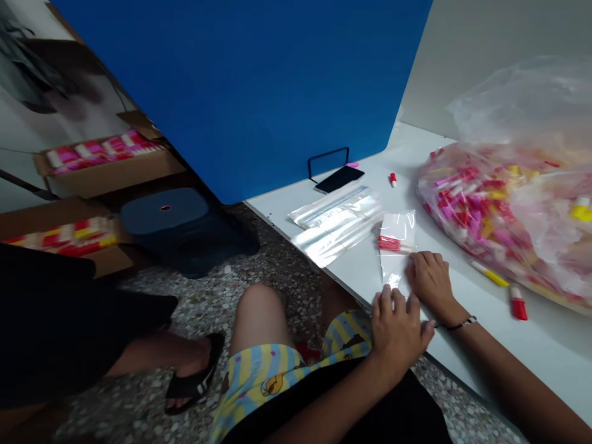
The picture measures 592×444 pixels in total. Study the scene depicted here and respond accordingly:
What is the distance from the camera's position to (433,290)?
0.287 meters

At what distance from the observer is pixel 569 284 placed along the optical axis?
204mm

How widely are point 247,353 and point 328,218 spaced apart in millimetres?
368

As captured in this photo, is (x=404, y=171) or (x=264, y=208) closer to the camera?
(x=264, y=208)

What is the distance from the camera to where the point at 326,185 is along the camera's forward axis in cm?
55.0

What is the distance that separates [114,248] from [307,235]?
92.3cm

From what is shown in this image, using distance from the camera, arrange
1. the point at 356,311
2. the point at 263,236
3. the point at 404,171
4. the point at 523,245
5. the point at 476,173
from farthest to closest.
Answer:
1. the point at 263,236
2. the point at 404,171
3. the point at 356,311
4. the point at 476,173
5. the point at 523,245

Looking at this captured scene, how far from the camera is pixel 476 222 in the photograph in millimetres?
308

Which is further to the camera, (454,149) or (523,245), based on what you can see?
(454,149)

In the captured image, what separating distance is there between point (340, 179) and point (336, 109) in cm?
22.0

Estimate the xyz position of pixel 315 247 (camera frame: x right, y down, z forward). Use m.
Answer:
(0.041, 0.067, 0.393)

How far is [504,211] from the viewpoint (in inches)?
10.51

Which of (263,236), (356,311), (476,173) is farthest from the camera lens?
(263,236)

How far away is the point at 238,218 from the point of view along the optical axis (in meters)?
1.320

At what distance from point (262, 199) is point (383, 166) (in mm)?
408

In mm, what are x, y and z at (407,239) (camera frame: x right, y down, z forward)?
(238, 50, 378)

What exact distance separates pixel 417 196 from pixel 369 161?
0.249 metres

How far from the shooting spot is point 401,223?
0.392 meters

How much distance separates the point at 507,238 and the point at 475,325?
0.206m

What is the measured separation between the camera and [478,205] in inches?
12.10

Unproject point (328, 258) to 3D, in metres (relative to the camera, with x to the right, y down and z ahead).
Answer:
(0.065, 0.096, 0.386)

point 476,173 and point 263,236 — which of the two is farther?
point 263,236

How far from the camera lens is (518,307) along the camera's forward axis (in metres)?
0.264
